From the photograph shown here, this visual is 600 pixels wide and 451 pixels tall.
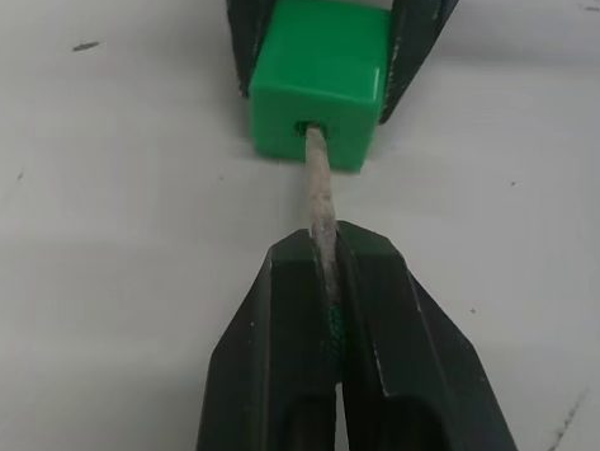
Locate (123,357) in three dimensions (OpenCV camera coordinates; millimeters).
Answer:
(-37, 28, 105)

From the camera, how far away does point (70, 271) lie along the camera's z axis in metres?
0.114

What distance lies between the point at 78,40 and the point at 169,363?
4.05 inches

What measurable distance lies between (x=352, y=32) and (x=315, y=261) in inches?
2.49

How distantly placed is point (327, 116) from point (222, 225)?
0.118ft

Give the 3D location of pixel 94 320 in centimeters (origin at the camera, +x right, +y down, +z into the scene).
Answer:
(-4.5, 2.1, 10.9)

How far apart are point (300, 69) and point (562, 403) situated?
0.296 ft

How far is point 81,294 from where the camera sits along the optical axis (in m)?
0.111

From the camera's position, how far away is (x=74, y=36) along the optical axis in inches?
5.78

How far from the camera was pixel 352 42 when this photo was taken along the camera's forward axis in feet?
0.371

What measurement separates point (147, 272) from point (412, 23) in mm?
81

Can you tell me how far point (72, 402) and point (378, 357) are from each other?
7.1 cm

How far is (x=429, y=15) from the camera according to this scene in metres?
0.108

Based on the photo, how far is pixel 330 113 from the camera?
11.2 centimetres

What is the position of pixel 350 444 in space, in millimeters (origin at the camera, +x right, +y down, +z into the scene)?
(7, 31, 73)

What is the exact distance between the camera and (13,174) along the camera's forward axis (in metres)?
0.124

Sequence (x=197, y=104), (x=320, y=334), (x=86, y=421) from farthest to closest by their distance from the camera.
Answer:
1. (x=197, y=104)
2. (x=86, y=421)
3. (x=320, y=334)

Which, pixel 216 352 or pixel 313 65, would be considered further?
pixel 313 65

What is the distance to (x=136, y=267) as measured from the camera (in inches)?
4.51

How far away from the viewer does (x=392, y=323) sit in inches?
2.61

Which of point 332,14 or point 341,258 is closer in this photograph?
point 341,258

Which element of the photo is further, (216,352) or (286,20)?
(286,20)

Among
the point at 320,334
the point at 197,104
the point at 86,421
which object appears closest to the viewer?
the point at 320,334
